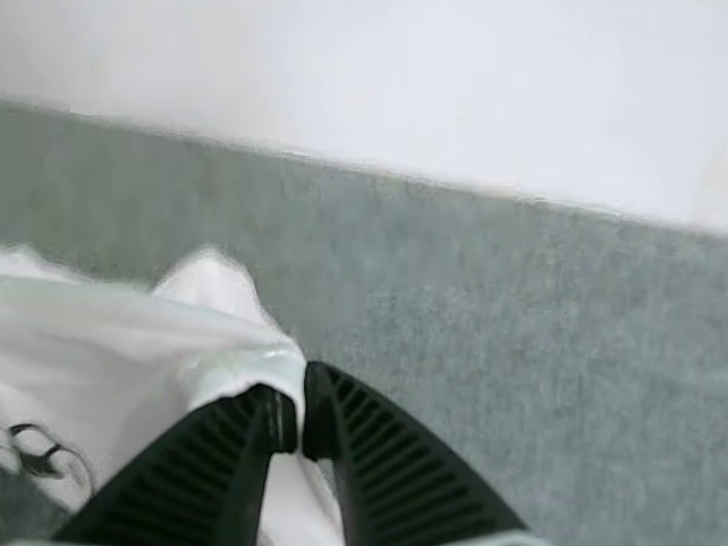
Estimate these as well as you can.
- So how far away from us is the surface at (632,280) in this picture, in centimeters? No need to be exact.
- roughly 50 cm
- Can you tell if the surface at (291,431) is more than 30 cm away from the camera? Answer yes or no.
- no
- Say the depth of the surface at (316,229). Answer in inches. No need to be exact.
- roughly 20 in
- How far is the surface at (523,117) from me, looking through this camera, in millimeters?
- roughly 511 mm
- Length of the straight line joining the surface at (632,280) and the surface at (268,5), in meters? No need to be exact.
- roughly 0.38 m
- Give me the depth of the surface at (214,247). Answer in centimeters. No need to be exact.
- roughly 50 cm
